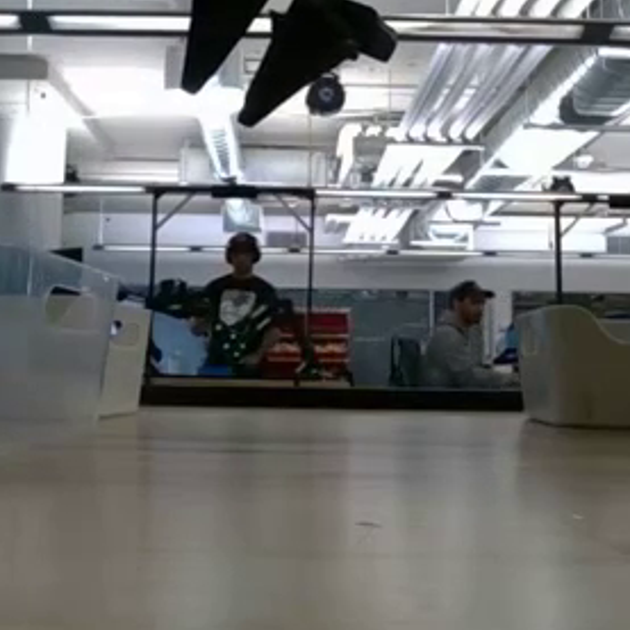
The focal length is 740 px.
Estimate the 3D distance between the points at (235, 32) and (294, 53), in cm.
6.4
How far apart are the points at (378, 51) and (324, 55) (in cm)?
4.4
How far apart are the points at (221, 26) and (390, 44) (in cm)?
12.6
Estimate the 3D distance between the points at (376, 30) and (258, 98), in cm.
8.2
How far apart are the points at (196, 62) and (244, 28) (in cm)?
3.3
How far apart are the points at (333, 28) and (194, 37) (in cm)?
9.1
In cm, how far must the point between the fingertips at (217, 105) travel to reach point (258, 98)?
2.9
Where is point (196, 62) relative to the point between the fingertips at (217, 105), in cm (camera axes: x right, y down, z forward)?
-0.8, -1.5, -3.0
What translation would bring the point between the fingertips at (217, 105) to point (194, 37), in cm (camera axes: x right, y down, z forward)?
-1.0, -2.9, -3.1
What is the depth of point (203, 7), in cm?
39.5
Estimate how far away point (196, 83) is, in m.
0.402
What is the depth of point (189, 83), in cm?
40.6
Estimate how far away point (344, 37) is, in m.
0.453
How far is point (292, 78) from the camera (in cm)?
43.7
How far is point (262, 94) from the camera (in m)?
0.445
